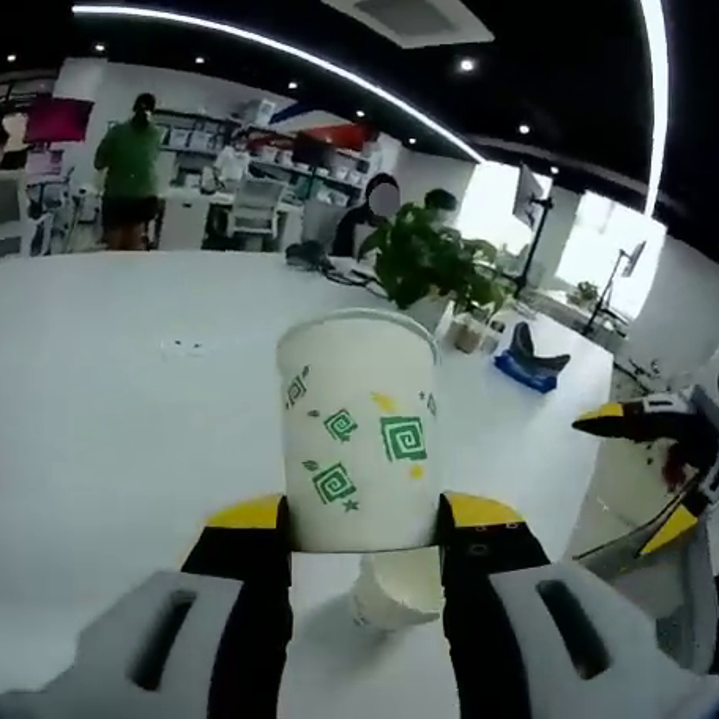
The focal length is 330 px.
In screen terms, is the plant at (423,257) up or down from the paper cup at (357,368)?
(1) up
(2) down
1

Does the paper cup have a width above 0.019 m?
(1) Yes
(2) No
1

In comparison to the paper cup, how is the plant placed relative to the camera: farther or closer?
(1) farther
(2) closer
1

